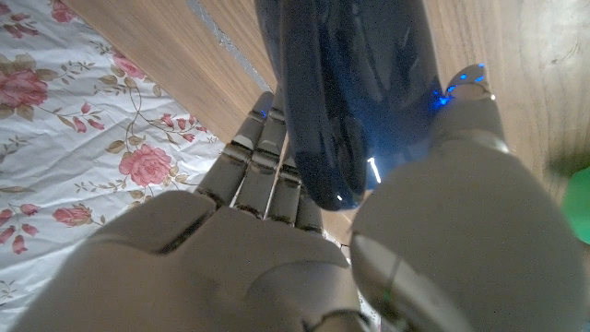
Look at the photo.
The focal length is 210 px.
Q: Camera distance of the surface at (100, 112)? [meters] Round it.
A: 0.39 m
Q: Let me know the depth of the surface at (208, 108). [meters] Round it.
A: 0.44 m
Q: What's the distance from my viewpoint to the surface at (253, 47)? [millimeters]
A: 275 mm
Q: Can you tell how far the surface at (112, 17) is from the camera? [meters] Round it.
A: 0.34 m
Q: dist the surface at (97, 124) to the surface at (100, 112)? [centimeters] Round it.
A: 2 cm
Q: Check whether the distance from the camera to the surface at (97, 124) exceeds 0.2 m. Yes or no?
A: yes
